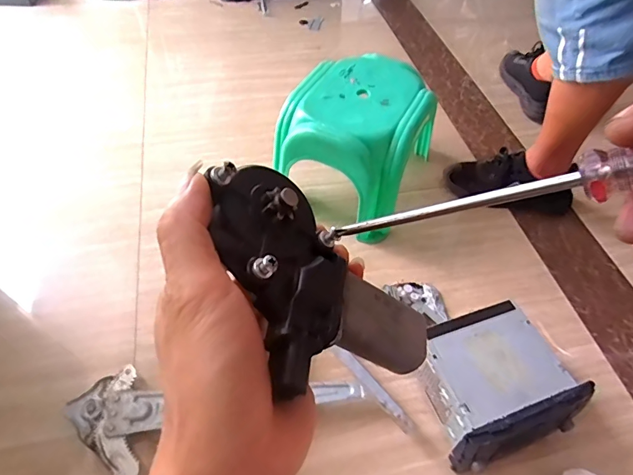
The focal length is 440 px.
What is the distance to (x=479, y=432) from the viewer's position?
1.948 ft

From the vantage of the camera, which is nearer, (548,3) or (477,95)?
(548,3)

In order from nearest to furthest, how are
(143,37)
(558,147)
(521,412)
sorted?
(521,412) → (558,147) → (143,37)

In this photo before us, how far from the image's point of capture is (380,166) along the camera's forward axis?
811 millimetres

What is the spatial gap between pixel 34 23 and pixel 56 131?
46.0cm

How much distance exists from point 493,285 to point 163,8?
1347 mm

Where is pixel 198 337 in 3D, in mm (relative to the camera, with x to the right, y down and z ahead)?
(-46, 39, 176)

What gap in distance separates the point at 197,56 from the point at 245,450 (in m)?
1.350

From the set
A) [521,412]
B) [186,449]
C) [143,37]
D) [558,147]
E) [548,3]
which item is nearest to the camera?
[186,449]

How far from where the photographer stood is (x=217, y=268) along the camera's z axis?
0.621 feet

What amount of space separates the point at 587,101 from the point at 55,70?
54.59 inches

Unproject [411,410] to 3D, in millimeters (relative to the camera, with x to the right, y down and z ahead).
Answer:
(154, 281, 723)

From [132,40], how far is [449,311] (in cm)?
122.6

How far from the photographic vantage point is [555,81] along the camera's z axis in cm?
74.7

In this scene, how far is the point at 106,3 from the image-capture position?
1495 millimetres

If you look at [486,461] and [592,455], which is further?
[592,455]

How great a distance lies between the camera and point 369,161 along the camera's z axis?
0.800m

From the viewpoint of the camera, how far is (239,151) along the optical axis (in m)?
1.028

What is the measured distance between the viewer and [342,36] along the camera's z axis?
1433mm

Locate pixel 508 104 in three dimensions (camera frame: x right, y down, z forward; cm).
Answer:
(53.3, -36.9, 120.6)

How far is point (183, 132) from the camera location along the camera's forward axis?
1110 mm

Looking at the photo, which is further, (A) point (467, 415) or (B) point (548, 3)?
(B) point (548, 3)

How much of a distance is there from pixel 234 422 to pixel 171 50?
1392 millimetres
